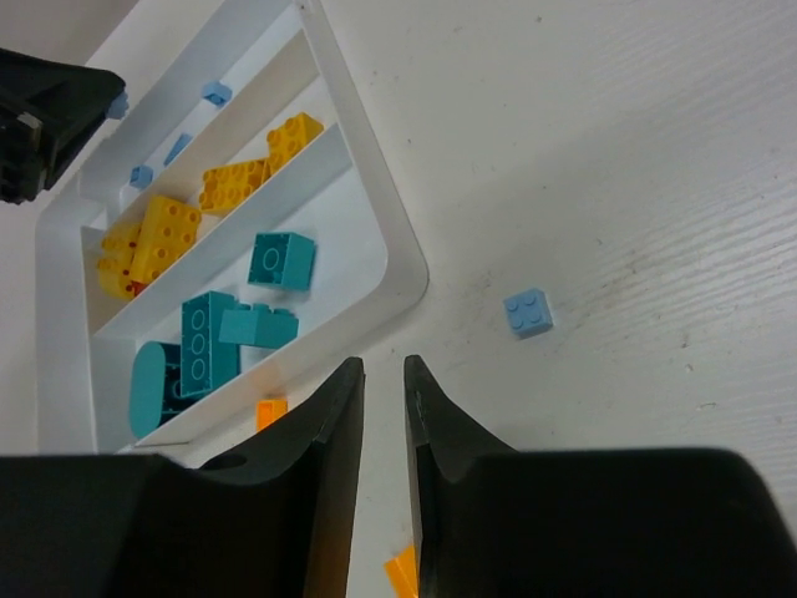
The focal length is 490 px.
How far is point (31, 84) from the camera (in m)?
0.279
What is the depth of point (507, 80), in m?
0.245
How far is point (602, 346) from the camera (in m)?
0.199
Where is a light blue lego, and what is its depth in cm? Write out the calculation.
Location: (529, 313)
Edges: (506, 320), (548, 306)
Apparent span = sqrt((548 - 506)^2 + (320 - 306)^2) = 44 px
True span: about 1.8 cm
Depth = focal length * true span / apparent span = 490 * 1.8 / 44 = 20.0 cm
